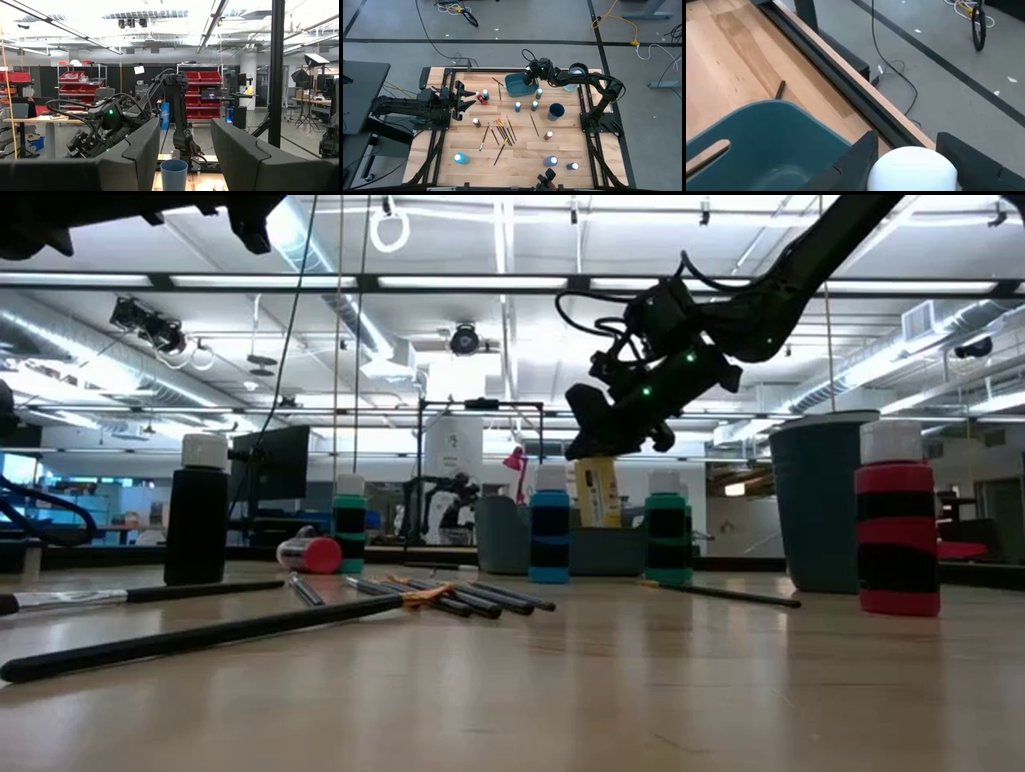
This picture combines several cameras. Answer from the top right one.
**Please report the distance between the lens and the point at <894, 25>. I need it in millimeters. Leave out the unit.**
1902

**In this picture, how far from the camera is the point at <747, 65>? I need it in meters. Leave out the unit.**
0.361

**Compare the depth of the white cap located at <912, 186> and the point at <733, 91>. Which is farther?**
point at <733, 91>

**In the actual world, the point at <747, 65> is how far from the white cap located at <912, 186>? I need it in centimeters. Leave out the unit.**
33.5

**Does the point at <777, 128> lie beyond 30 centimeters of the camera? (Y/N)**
N

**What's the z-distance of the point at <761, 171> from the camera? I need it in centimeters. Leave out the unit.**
24.4

